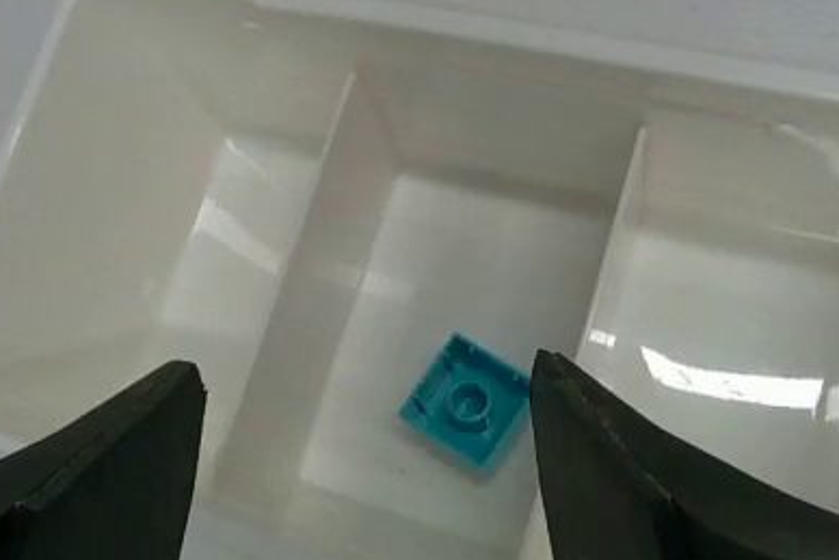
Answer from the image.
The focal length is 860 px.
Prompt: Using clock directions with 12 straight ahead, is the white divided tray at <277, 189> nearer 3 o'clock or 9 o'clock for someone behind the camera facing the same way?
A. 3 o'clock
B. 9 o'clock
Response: B

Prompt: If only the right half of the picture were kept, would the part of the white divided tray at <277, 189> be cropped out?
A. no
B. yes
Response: B

